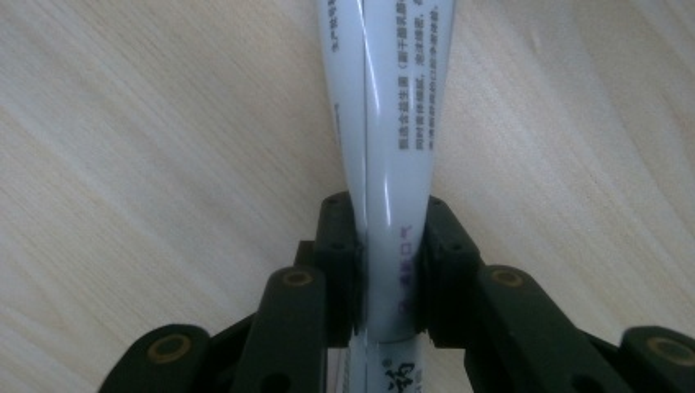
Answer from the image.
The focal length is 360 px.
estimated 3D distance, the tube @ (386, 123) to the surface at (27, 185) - 0.129 metres
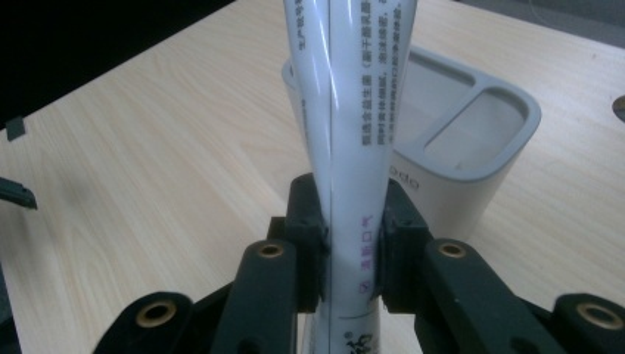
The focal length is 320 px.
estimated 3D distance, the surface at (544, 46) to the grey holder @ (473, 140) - 0.272 metres
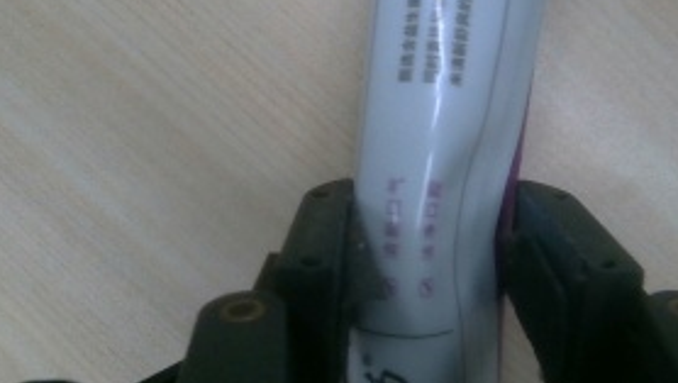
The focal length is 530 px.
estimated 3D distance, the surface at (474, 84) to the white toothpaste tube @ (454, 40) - 0.007 metres
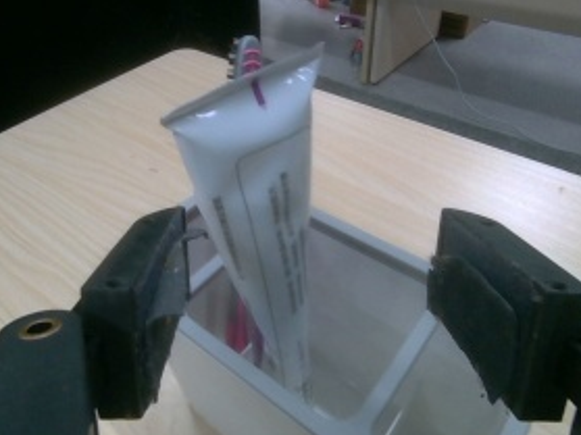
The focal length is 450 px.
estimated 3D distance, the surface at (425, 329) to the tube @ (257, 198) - 0.077 metres
